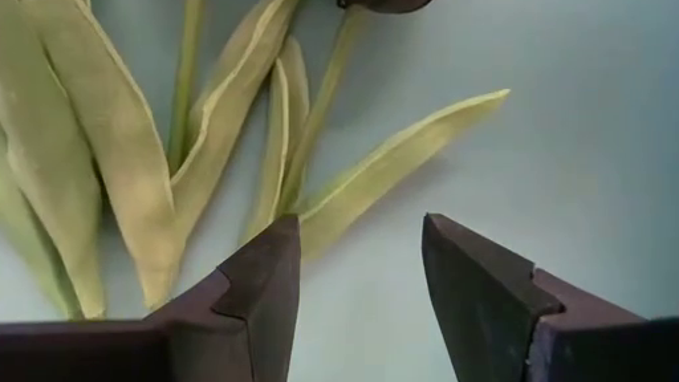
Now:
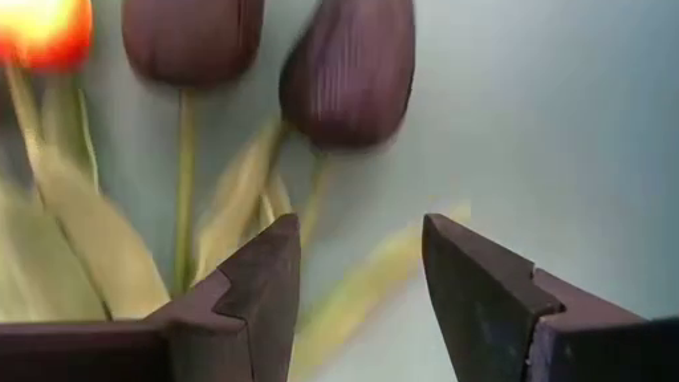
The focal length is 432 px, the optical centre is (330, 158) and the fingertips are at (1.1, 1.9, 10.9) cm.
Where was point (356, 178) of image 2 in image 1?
[384, 40]
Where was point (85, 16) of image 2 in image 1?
out of view
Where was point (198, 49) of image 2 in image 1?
out of view
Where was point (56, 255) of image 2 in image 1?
[39, 80]
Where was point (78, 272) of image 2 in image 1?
[65, 109]
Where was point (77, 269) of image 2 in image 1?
[63, 105]
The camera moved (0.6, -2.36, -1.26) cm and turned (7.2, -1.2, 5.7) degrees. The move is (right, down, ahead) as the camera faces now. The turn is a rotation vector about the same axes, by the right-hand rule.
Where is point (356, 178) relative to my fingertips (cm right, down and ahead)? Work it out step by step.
In image 1: (384, 40)
Lens distortion: small
Without the rotation = (384, 40) rotated by (-7.2, 1.2, -5.7) degrees = (383, 91)
Shift in y = 91 − 178 = -87 px
Pixels from centre = 91 − 158 = -67 px
Depth = (focal length × move down − pixels from centre × move ahead) ÷ shift = (432 × (-2.36) − (-67) × (-1.26)) ÷ (-87) = (-1019.52 − 84.42) ÷ (-87) = -1103.94 ÷ (-87) = 12.7 cm
Right of the camera = (x − centre x) × depth ÷ focal length = (356 − 330) × 12.7 ÷ 432 = 0.8 cm
Down from the camera = (y − centre y) × depth ÷ focal length = (178 − 158) × 12.7 ÷ 432 = 0.6 cm
Offset = (right, down, depth) − fingertips = (0.8, 0.6, 12.7) − (1.1, 1.9, 10.9) = (-0.3, -1.3, 1.8) cm
If I closed now, would that point be between the fingertips? no
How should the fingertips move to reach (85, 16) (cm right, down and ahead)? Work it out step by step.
In image 1: out of view, so can't triangulate
Depth ≈ 9.5 cm
Right of the camera = (x − centre x) × depth ÷ focal length = (85 − 330) × 9.5 ÷ 432 = -5.4 cm
Down from the camera = (y − centre y) × depth ÷ focal length = (16 − 158) × 9.5 ÷ 432 = -3.1 cm
Offset = (right, down, depth) − fingertips = (-5.4, -3.1, 9.5) − (1.1, 1.9, 10.9) = (-6.5, -5.0, -1.4) cm
If I closed now, would that point be between the fingertips? no
